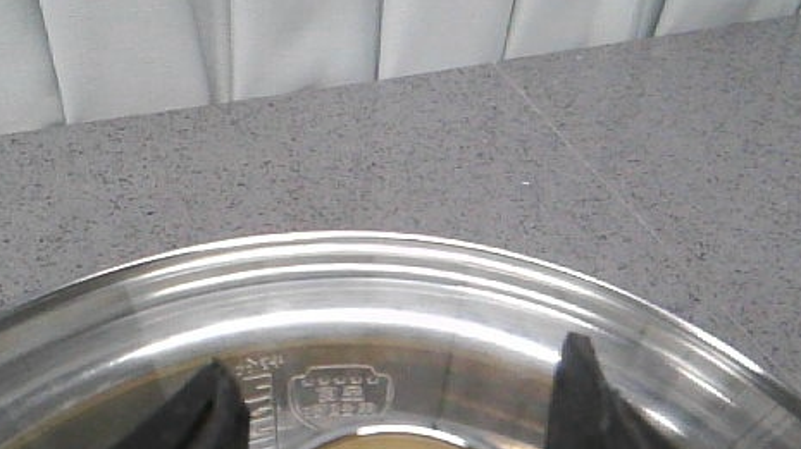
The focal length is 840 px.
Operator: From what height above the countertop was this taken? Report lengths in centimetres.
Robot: It's 28.4 centimetres up.
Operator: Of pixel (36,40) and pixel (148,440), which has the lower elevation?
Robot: It's pixel (36,40).
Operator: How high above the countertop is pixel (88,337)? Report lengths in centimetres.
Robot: Its height is 13.1 centimetres.
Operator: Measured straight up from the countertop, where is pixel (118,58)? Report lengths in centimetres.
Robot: It's 4.0 centimetres up.
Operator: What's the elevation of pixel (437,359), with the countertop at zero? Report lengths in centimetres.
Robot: Its height is 12.2 centimetres.
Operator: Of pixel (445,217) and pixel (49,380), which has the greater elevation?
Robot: Pixel (49,380) is higher.
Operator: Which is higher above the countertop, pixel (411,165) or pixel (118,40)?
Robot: Pixel (118,40) is higher.
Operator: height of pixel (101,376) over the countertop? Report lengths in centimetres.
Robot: It's 12.6 centimetres up.
